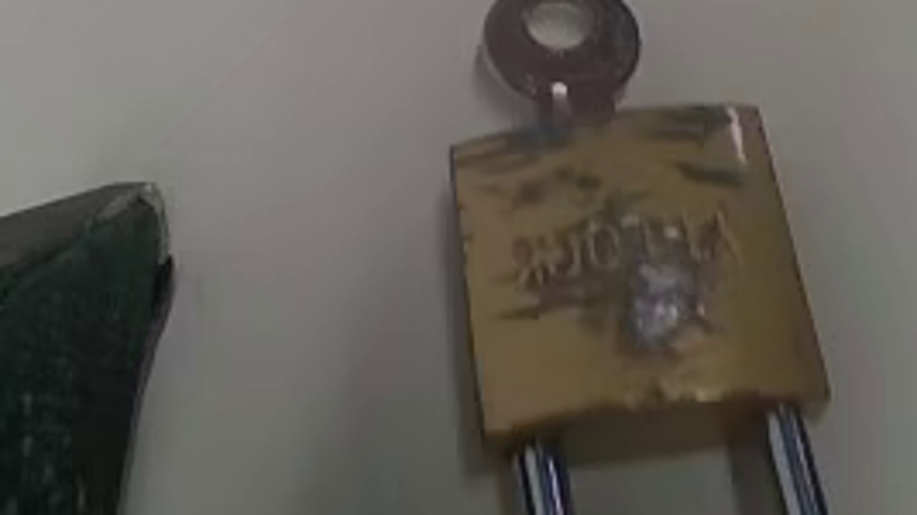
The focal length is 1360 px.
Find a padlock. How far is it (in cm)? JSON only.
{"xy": [637, 296], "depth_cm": 9.3}
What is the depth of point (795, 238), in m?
0.106
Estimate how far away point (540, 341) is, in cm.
9.3
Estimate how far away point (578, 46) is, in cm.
11.3
